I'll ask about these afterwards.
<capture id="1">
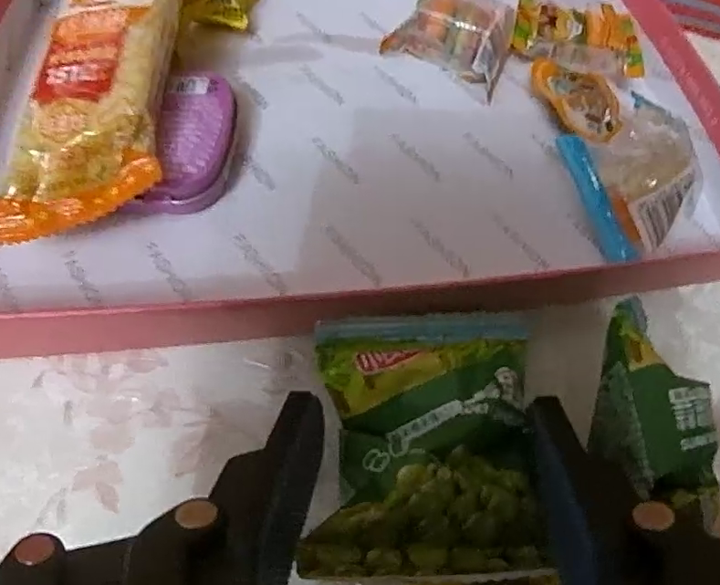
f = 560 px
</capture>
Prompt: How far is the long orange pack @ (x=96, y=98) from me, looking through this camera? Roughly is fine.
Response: 0.13 m or so.

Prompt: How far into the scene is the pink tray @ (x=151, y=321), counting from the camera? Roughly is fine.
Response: It's about 0.12 m away.

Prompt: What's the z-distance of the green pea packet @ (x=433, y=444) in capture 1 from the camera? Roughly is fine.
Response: 0.11 m or so.

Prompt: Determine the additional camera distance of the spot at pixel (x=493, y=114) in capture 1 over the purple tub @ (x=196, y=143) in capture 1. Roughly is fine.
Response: I'd say 0.04 m.

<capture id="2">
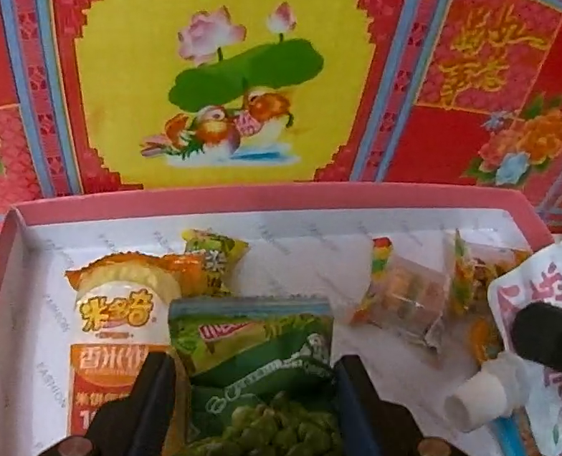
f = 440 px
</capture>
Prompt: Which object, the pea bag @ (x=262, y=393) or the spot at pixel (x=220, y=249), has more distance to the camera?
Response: The spot at pixel (x=220, y=249), it's more distant.

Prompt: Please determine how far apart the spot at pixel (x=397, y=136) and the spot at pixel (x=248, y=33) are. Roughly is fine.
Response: About 0.09 m apart.

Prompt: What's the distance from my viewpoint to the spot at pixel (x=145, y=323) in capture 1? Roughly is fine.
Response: About 0.12 m.

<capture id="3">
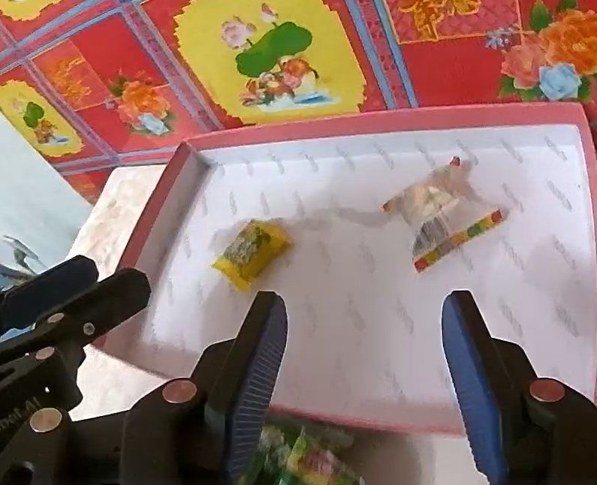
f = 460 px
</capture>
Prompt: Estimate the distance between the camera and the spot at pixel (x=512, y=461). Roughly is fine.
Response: Depth: 0.06 m.

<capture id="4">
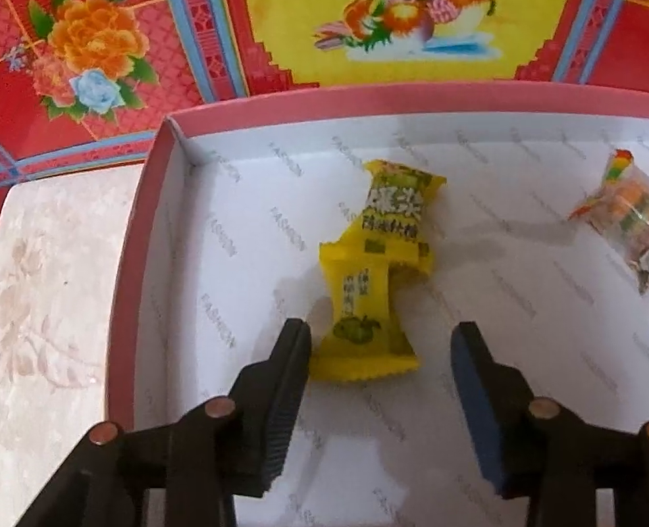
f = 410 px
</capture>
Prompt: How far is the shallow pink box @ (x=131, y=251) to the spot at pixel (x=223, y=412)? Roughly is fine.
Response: 0.07 m or so.

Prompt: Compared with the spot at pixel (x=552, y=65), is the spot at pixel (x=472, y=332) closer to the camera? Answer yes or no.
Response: yes

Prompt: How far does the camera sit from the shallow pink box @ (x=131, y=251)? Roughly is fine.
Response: Looks like 0.12 m.

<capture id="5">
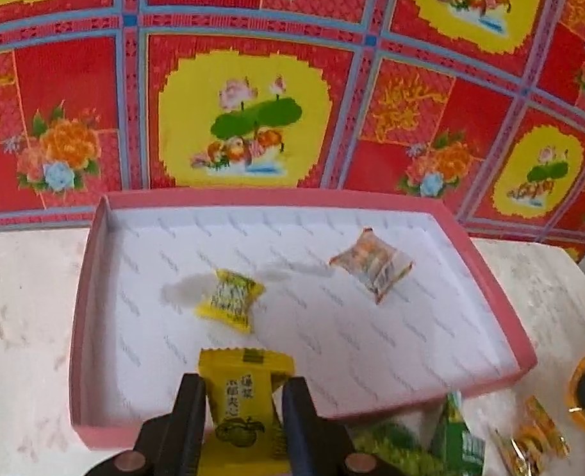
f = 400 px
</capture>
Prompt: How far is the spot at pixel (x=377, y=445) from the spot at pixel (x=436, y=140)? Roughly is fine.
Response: They're about 0.23 m apart.

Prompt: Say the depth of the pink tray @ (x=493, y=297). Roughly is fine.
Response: 0.27 m or so.

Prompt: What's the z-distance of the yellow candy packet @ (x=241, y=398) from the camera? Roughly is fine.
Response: It's roughly 0.11 m from the lens.

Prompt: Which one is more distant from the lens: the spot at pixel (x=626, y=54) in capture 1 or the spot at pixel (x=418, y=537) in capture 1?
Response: That's the spot at pixel (x=626, y=54) in capture 1.

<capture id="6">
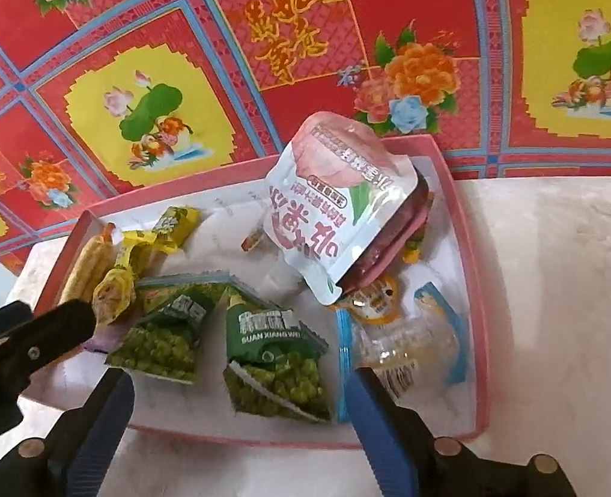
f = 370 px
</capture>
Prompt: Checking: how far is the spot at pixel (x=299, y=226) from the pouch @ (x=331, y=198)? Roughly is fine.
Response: roughly 0.02 m

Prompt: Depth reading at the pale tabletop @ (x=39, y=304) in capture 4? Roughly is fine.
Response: Looks like 0.15 m.

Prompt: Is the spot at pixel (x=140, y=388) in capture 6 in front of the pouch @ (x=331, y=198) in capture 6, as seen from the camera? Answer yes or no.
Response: no

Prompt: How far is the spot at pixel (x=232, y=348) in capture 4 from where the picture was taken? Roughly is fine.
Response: About 0.14 m.

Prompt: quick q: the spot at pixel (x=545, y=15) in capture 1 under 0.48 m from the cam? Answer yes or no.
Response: yes

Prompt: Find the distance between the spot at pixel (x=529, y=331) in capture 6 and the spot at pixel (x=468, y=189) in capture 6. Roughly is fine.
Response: About 0.10 m, straight-line.

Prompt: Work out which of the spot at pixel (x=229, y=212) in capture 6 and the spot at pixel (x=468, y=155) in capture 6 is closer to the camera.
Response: the spot at pixel (x=468, y=155) in capture 6

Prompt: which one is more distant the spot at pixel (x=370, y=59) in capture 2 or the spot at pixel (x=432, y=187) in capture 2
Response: The spot at pixel (x=432, y=187) in capture 2 is deeper.

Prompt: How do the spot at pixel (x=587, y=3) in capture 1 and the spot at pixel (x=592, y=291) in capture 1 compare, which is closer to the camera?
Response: That's the spot at pixel (x=592, y=291) in capture 1.

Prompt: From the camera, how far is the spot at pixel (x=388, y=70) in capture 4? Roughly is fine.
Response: Maybe 0.14 m.

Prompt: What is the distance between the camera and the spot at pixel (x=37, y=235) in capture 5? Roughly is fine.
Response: Looks like 0.25 m.

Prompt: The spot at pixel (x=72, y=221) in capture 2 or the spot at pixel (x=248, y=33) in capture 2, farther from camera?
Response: The spot at pixel (x=72, y=221) in capture 2.

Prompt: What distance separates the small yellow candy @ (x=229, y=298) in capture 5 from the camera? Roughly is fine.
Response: It's about 0.22 m away.

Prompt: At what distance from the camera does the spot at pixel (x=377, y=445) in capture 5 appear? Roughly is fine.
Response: Depth: 0.15 m.

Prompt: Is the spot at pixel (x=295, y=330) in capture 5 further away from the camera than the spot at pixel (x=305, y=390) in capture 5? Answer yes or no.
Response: yes

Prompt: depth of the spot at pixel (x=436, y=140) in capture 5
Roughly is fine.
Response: Close to 0.29 m.

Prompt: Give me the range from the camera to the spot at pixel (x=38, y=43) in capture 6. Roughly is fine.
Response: The spot at pixel (x=38, y=43) in capture 6 sits about 0.16 m away.

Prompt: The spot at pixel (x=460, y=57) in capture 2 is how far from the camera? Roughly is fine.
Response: 0.17 m.

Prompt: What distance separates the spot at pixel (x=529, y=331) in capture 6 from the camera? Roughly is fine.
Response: It's roughly 0.16 m from the lens.

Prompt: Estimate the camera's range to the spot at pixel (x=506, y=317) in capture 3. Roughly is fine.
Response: Approximately 0.20 m.

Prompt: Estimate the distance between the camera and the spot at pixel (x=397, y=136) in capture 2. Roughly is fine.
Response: 0.20 m from the camera.

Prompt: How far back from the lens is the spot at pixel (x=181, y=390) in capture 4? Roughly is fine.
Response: Somewhere near 0.13 m.

